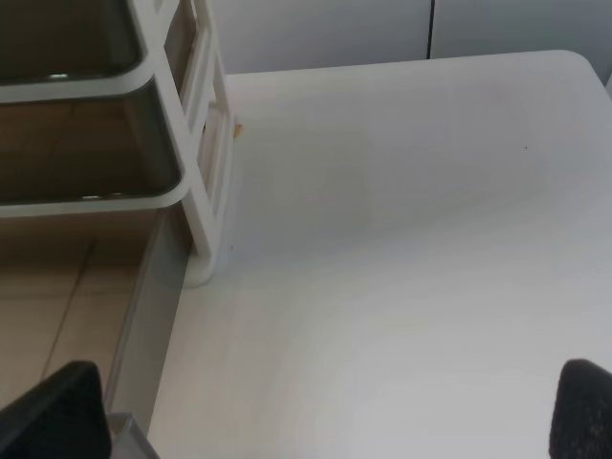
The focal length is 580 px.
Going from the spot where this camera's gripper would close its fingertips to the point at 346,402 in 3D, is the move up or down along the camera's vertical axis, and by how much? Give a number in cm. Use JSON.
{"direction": "down", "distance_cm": 8.2}

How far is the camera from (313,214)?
0.493 metres

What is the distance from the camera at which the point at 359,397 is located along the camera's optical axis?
0.384 metres

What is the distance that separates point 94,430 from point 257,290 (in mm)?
341

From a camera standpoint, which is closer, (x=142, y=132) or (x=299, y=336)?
(x=142, y=132)

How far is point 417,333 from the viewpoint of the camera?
0.413 meters

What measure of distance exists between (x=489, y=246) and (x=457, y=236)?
0.082 ft

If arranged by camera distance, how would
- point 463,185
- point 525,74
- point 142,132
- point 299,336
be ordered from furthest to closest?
point 525,74, point 463,185, point 299,336, point 142,132

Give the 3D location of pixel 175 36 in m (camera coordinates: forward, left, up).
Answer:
(0.424, 0.096, 0.140)

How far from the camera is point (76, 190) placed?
14.92 inches

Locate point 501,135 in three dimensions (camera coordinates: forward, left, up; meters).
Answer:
(0.548, -0.181, 0.089)

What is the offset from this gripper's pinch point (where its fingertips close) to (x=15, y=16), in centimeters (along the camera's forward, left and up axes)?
(17.9, 15.1, 13.9)

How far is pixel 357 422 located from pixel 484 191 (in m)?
0.234

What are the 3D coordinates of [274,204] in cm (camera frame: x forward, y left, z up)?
(50.3, 2.9, 2.3)

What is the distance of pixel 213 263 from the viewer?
1.492ft

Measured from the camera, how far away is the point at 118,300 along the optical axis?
0.439m

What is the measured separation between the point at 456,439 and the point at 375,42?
51.2 centimetres

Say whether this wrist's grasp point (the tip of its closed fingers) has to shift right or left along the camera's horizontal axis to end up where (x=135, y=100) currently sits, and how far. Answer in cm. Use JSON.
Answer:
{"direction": "left", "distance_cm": 10.0}

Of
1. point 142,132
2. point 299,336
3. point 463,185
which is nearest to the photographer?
point 142,132

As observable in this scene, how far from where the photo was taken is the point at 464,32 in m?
0.710

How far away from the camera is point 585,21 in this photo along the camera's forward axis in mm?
694

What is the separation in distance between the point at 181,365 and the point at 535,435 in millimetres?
329

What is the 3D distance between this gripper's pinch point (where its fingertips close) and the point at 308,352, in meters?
0.293

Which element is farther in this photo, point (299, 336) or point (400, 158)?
point (400, 158)

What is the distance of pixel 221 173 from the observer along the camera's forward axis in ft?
1.650

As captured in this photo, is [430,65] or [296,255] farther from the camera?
[430,65]

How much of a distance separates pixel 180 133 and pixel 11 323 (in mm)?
199
